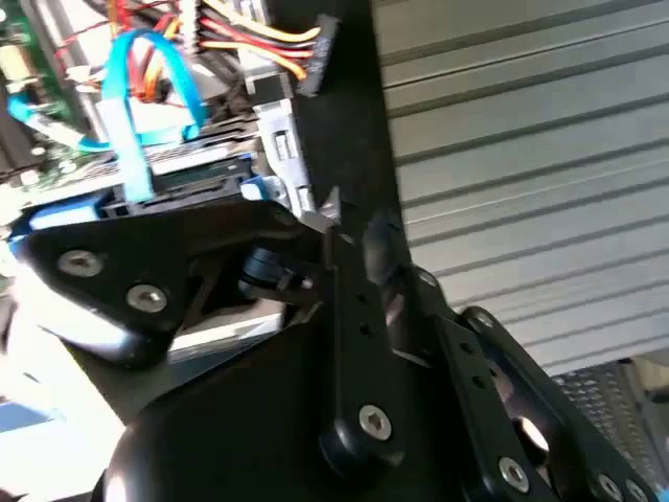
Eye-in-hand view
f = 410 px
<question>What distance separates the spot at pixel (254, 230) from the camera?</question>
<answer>10.5 cm</answer>
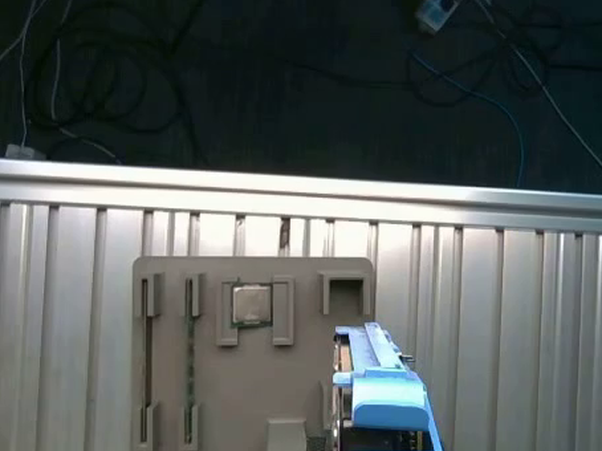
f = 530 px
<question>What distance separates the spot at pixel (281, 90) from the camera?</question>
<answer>134.1 cm</answer>
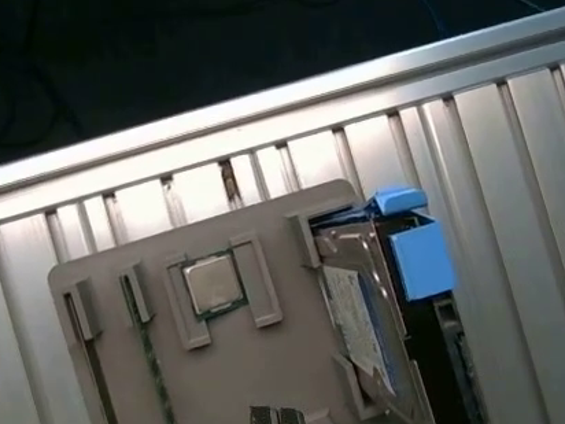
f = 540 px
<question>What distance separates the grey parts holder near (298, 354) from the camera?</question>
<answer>35.3 cm</answer>
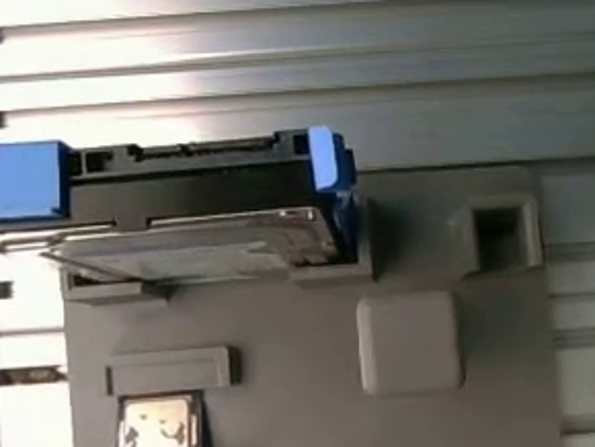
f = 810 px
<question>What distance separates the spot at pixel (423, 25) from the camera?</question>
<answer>38.6 cm</answer>
